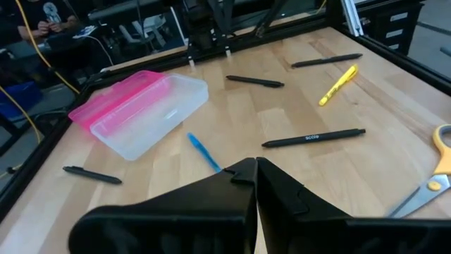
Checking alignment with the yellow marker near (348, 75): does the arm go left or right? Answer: Right.
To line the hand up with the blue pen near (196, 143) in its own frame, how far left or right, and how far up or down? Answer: 6.3 cm to the left, 9.6 cm down.
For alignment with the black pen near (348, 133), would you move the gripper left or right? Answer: Right.
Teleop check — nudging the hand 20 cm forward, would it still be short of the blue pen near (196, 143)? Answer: Yes.
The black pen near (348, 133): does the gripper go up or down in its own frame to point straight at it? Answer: Down.
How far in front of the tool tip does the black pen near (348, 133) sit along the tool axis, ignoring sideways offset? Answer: 20.5 cm.
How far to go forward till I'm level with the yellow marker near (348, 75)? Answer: 33.7 cm.
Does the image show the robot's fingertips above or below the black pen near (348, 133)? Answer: Below.
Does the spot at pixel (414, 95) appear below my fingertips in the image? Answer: No.
